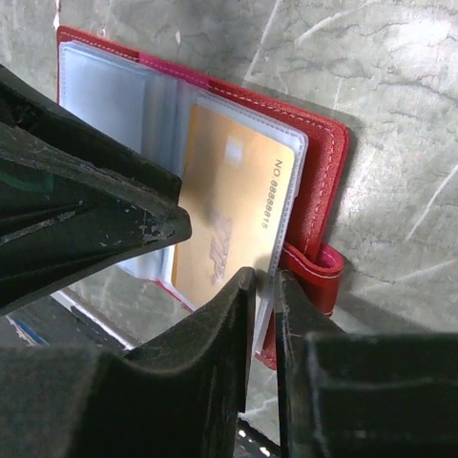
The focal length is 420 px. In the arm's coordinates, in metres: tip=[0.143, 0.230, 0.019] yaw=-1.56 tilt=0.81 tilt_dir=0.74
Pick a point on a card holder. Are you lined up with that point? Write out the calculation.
Card holder: pixel (310, 258)
Where the gripper would land if lowered vertically: (265, 278)
Offset right in the picture ≈ 0.015 m
Offset up in the picture ≈ 0.009 m
Picture right, in the arm's axes = (cos(yaw), sin(yaw)) = (cos(-1.56), sin(-1.56)) = (0.011, -1.000)
Picture up, in the arm's axes = (-sin(yaw), cos(yaw)) = (1.000, 0.011)
Move = offset right × picture right + offset up × picture up = 0.015 × (0.011, -1.000) + 0.009 × (1.000, 0.011) = (0.009, -0.015) m
New position = tip + move = (0.143, 0.230) + (0.009, -0.015) = (0.152, 0.215) m
Distance to move = √(0.009² + (-0.015)²) = 0.017 m
Lined up (within 0.02 m)? 0.017 < 0.02, so yes
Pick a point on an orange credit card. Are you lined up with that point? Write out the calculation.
Orange credit card: pixel (238, 174)
Where the gripper would land if lowered vertically: (265, 278)
Offset right in the picture ≈ -0.013 m
Offset up in the picture ≈ 0.036 m
Picture right, in the arm's axes = (cos(yaw), sin(yaw)) = (cos(-1.56), sin(-1.56)) = (0.011, -1.000)
Picture up, in the arm's axes = (-sin(yaw), cos(yaw)) = (1.000, 0.011)
Move = offset right × picture right + offset up × picture up = -0.013 × (0.011, -1.000) + 0.036 × (1.000, 0.011) = (0.036, 0.013) m
New position = tip + move = (0.143, 0.230) + (0.036, 0.013) = (0.179, 0.243) m
Distance to move = √(0.036² + 0.013²) = 0.038 m
Lined up (within 0.02 m)? 0.038 ≥ 0.02, so no
